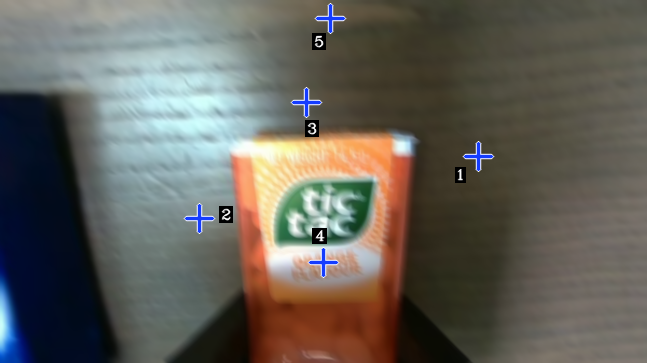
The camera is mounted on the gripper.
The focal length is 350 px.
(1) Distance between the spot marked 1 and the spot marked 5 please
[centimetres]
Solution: It's about 5.3 centimeters.
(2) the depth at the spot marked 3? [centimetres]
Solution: Roughly 8.8 centimeters.
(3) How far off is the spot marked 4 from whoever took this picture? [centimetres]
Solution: About 7.3 centimeters.
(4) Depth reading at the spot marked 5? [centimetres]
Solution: Looks like 8.4 centimeters.
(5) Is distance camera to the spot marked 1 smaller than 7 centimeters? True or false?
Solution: False
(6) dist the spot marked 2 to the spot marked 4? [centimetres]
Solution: They're about 3.9 centimeters apart.
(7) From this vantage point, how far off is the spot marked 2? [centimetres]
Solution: Estimated at 9.3 centimeters.
